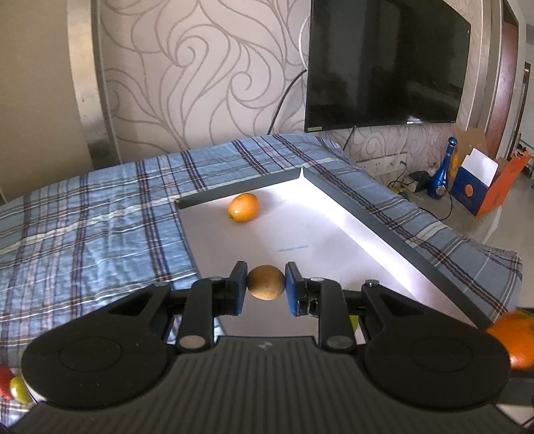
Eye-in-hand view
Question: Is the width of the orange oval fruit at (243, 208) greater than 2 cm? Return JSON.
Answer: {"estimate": true}

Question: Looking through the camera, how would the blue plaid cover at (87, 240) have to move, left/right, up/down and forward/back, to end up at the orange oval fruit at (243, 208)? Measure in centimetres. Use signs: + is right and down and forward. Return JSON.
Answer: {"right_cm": 20.6, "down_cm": -4.0, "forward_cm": 1.7}

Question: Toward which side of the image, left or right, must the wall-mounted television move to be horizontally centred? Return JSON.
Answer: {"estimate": "left"}

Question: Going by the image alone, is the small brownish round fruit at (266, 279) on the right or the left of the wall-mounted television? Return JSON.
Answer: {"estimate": "left"}

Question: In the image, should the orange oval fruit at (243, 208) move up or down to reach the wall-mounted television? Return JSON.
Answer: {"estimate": "up"}

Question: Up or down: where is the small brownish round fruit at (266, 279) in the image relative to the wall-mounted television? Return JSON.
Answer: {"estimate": "down"}

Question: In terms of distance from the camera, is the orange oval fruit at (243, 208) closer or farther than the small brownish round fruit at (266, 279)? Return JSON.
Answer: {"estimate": "farther"}

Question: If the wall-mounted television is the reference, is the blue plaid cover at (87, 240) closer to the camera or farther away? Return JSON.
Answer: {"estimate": "closer"}

